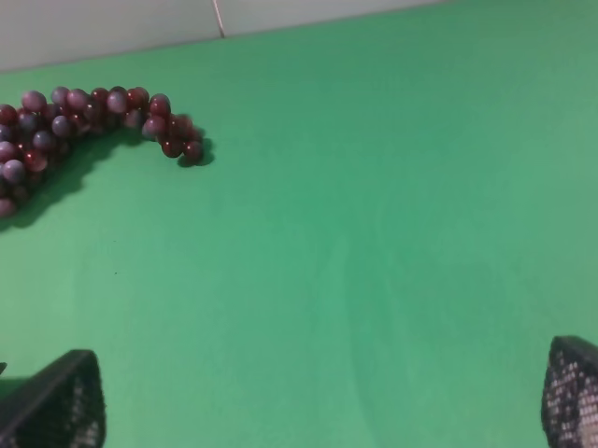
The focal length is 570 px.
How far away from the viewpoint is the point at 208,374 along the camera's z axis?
38.7 cm

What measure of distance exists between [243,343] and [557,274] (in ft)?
0.745

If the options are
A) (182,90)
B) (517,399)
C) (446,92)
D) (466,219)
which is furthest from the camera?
(182,90)

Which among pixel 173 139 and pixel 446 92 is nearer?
pixel 173 139

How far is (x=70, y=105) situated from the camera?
1.682ft

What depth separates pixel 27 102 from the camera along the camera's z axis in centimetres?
50.3

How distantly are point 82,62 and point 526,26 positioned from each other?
1.592 ft

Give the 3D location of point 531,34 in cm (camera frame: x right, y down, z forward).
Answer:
(23.6, -19.7, 59.1)

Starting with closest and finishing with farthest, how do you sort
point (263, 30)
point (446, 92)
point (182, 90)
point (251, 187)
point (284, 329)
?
point (284, 329) → point (251, 187) → point (446, 92) → point (182, 90) → point (263, 30)

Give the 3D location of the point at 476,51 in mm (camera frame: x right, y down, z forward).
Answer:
(178, -176, 581)

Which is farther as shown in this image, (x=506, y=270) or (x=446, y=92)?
(x=446, y=92)

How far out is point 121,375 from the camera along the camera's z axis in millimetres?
395

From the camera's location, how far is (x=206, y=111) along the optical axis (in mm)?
567

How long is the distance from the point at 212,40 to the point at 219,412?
1.419 ft

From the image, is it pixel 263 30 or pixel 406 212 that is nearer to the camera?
pixel 406 212

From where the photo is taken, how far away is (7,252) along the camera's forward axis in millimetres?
477

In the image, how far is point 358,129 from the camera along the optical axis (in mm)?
527

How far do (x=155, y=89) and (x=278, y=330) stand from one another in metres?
0.325

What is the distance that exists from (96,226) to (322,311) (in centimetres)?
21.3

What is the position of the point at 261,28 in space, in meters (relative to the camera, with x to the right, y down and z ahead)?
(-0.045, -0.221, 0.643)

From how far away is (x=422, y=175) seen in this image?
0.482m

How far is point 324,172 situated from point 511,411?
0.793 feet

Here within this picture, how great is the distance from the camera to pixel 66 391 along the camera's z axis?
0.098 m
